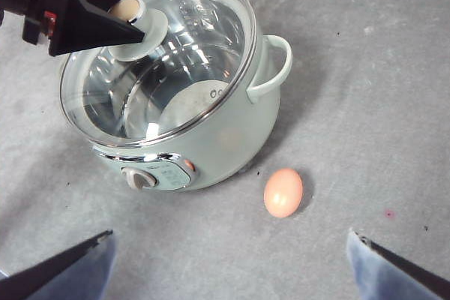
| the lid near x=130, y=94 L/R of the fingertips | Left. |
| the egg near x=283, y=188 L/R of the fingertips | Right. |
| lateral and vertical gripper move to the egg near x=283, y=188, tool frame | Right: 5 cm and down: 8 cm. |
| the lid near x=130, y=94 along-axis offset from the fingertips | 35 cm. |
